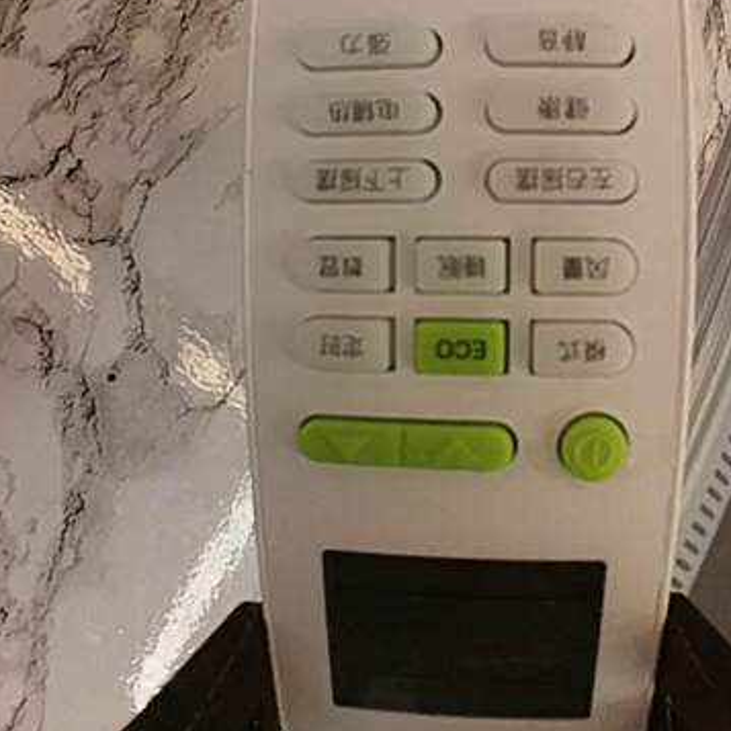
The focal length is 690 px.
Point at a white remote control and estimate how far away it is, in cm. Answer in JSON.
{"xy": [471, 181], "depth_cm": 7.7}
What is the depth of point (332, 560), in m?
0.082
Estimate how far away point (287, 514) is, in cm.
8.3
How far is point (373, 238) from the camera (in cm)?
7.9
